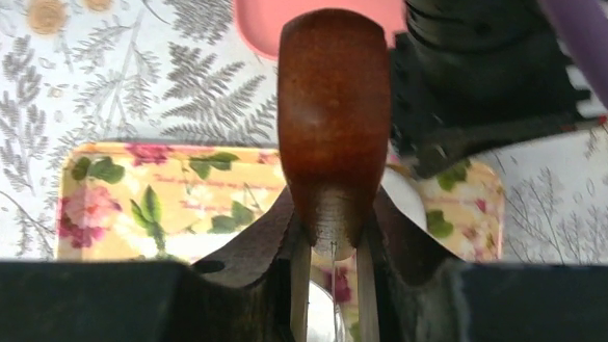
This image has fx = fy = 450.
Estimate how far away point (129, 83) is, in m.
0.317
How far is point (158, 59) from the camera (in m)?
0.318
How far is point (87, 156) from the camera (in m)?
0.309
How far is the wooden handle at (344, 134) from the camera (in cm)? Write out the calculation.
Physical size ≈ 1.6 cm
Edge pixels: (279, 134), (388, 134)
Apparent size = 388 − 279 = 109 px
Distance = focal length × physical size ÷ apparent size = 450 × 1.6 ÷ 109 = 6.6 cm
